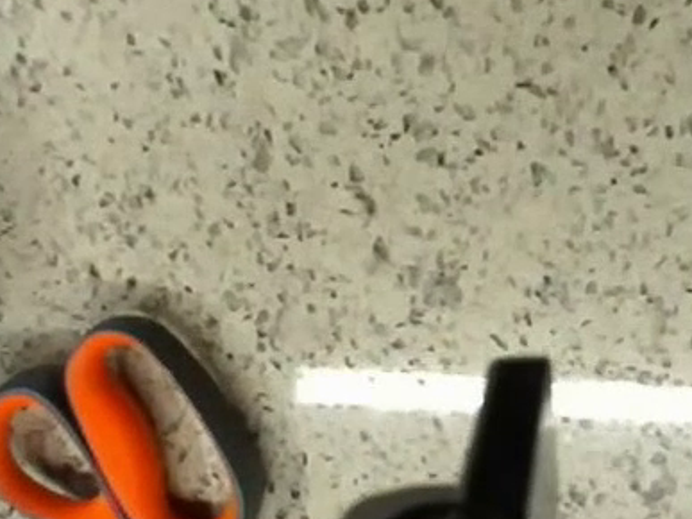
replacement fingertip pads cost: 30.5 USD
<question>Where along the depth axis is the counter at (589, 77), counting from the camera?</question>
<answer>0.312 m</answer>
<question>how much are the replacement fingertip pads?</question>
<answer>30.5 USD</answer>
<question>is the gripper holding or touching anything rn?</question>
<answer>No, it doesn't look like it's holding anything.</answer>
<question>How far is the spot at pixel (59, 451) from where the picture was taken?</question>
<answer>0.400 m</answer>
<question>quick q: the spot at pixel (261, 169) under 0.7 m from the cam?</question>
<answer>Yes</answer>
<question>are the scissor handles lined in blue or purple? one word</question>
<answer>Orange</answer>
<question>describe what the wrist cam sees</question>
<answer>A pale speckled surface fills most of the view, with a bright strip of reflected light across the lower right. Dark handles with a bright inner lining, looking like a pair of scissors, sit in the bottom left corner. A blurry black part sticks up from the bottom edge, probably the gripper.</answer>
